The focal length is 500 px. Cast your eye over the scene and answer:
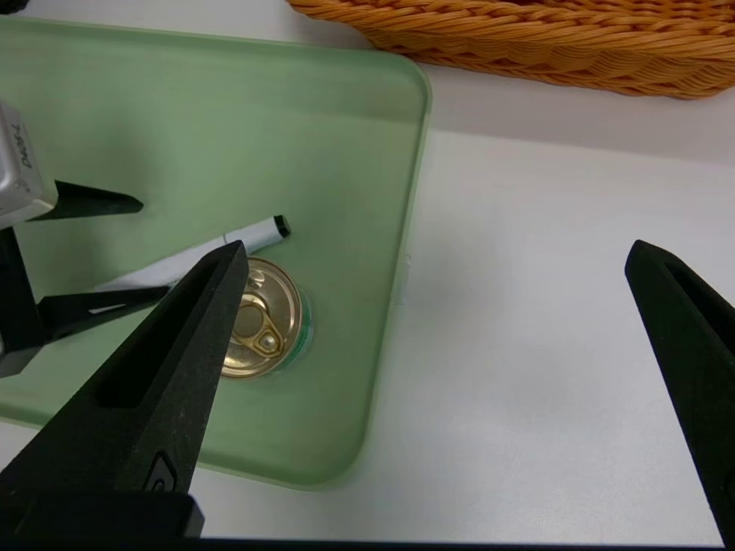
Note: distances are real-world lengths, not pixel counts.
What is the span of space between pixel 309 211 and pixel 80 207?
0.13m

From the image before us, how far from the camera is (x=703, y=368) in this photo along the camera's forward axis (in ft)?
0.26

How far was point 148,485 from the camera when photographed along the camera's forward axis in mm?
73

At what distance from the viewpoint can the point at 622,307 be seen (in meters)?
0.28

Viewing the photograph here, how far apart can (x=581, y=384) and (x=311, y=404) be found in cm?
15.2

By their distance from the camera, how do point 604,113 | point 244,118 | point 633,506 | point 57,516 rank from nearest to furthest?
1. point 57,516
2. point 633,506
3. point 604,113
4. point 244,118

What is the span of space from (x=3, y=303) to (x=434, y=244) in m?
0.22

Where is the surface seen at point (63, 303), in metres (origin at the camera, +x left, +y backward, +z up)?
(0.153, -0.257, -0.014)

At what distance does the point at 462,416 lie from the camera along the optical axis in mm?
274

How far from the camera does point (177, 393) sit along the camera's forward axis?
0.08 metres

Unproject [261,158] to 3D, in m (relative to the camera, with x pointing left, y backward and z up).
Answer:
(0.069, -0.328, 0.077)

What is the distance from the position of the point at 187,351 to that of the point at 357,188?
0.24 m

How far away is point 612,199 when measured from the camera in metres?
0.29

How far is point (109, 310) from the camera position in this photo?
0.27 metres

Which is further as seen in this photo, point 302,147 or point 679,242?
point 302,147

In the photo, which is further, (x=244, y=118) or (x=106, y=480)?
(x=244, y=118)

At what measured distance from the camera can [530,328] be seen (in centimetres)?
28.0

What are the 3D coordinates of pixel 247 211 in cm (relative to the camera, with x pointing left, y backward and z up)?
(7.6, -32.0, 4.1)

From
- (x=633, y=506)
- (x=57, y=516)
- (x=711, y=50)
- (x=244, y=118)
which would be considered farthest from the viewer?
(x=244, y=118)

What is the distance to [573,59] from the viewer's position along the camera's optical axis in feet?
0.91

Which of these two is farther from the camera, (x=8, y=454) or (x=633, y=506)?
(x=8, y=454)

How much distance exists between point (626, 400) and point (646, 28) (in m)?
0.19

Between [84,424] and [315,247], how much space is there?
24.0 cm
